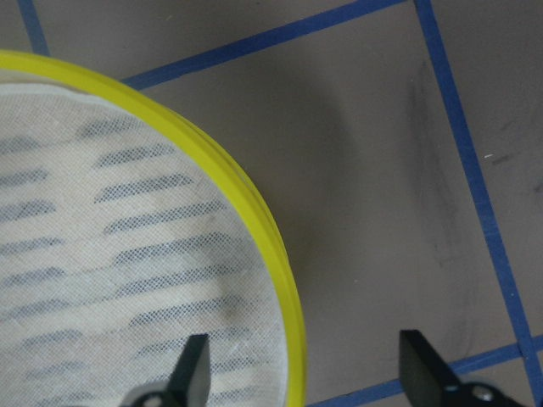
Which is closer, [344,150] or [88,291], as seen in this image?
[88,291]

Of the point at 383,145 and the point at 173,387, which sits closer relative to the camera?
the point at 173,387

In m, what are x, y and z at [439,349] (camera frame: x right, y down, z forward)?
(0.055, 0.051, 0.133)

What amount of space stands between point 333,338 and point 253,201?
152mm

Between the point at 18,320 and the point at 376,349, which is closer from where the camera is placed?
the point at 18,320

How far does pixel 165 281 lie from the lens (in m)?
0.172

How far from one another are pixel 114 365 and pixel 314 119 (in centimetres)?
17.5

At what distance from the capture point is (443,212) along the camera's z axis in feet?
0.817

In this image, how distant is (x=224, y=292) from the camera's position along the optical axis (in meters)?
0.169

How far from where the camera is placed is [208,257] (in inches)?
6.65

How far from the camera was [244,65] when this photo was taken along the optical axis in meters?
0.250

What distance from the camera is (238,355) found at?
17.2cm

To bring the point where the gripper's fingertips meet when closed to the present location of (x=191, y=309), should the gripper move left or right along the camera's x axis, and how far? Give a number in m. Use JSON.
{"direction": "left", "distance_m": 0.048}

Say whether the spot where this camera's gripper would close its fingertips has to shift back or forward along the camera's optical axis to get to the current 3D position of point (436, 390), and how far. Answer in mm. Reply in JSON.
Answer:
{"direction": "back", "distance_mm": 36}

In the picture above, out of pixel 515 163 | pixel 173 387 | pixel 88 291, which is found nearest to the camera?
pixel 173 387

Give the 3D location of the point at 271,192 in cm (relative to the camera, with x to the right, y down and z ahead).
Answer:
(-0.4, -0.6, 25.2)

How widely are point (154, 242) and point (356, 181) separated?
5.30 inches

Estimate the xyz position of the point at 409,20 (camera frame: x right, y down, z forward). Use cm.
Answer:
(8.3, -11.3, 24.5)

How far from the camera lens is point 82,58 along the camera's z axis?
0.829ft

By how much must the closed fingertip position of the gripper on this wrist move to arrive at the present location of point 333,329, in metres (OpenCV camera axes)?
(0.026, 0.023, 0.094)

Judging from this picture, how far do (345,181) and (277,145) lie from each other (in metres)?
0.049

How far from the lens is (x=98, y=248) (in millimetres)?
172

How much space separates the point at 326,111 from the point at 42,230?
17.0cm

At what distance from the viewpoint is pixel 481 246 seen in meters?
0.249

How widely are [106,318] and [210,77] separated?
156 mm

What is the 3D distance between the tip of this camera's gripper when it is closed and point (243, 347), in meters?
0.028

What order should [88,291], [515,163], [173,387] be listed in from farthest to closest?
[515,163], [88,291], [173,387]
